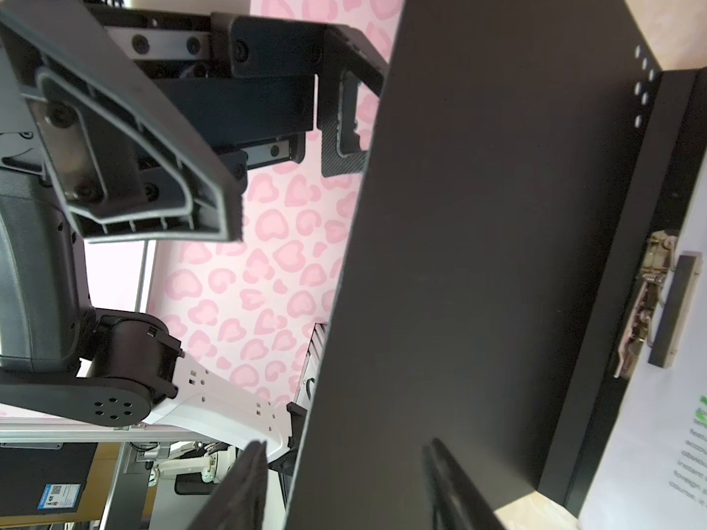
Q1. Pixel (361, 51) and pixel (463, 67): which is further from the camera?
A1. Pixel (361, 51)

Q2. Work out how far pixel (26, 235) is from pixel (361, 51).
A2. Approximately 23.9 cm

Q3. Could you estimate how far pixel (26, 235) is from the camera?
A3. Approximately 21.0 cm

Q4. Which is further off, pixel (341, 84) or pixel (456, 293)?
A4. Pixel (341, 84)

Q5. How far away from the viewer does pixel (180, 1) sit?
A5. Approximately 13.3 cm

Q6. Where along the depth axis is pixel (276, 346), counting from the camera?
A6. Approximately 80.7 cm

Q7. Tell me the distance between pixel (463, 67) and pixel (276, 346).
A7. Approximately 77.6 cm

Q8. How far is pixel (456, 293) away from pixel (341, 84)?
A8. Approximately 10.7 cm

